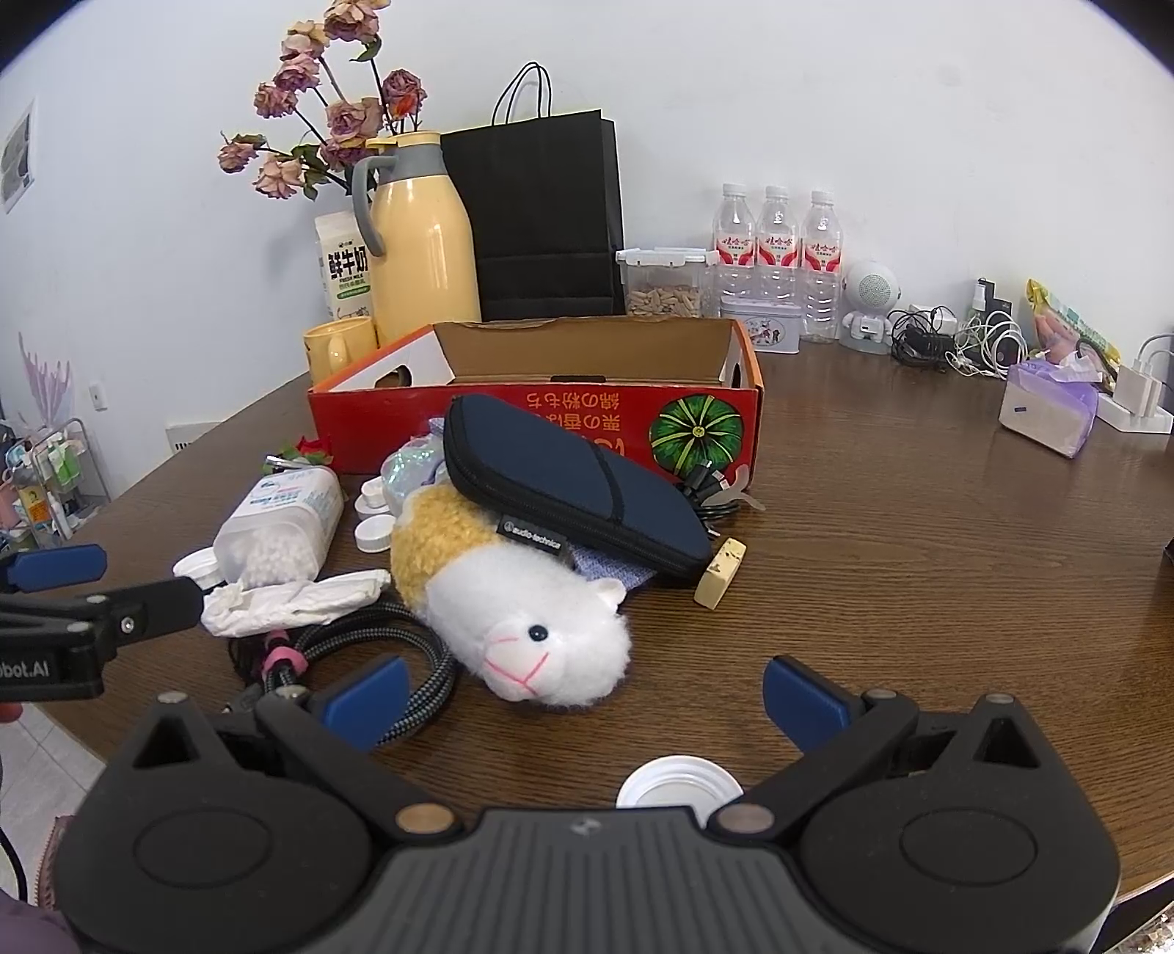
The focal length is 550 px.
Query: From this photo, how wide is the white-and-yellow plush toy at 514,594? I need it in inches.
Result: I'd put it at 2.1 inches.
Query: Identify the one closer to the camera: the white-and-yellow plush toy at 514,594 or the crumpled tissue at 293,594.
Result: Pretty sure it's the white-and-yellow plush toy.
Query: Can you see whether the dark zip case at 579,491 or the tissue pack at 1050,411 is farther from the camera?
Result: I'd go with the tissue pack.
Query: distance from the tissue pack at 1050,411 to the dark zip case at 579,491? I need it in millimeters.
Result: Close to 498 millimeters.
